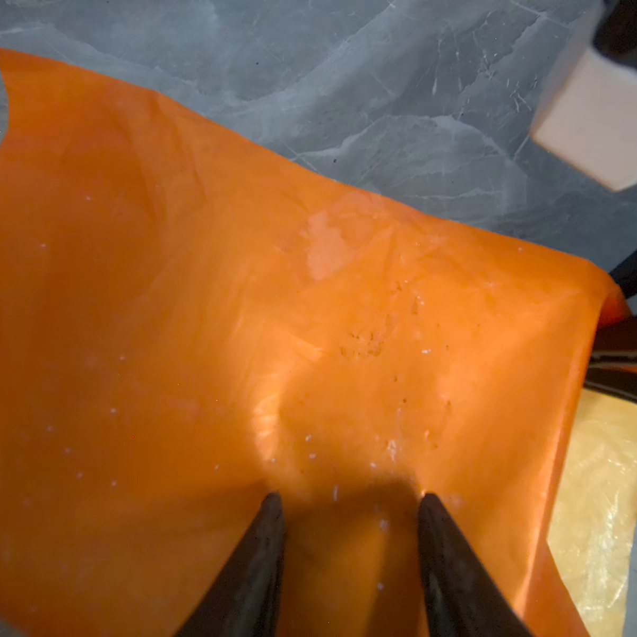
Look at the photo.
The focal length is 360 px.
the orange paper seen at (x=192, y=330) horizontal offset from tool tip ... left: 0.05 m
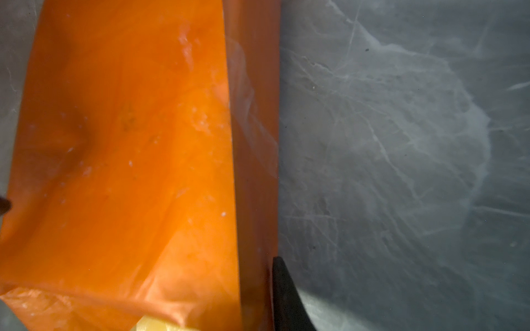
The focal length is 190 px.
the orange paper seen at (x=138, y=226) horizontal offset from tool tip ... left: 0.04 m
